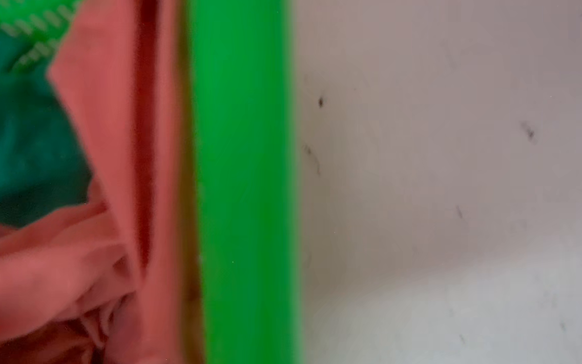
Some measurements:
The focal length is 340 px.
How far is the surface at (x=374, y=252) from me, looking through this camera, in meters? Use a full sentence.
The distance between the lens and the surface at (x=374, y=252) is 0.132 m.
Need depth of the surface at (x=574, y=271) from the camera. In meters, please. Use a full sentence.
The camera is separated from the surface at (x=574, y=271) by 0.118 m.
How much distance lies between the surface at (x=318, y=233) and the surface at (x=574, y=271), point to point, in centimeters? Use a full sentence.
As the crow flies, the surface at (x=318, y=233) to the surface at (x=574, y=271) is 8.4 cm.
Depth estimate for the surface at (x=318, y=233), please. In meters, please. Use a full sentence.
The estimated depth of the surface at (x=318, y=233) from the camera is 0.138 m.
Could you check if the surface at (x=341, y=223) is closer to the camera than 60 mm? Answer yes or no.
No.
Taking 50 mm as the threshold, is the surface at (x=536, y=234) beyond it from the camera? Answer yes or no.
Yes.
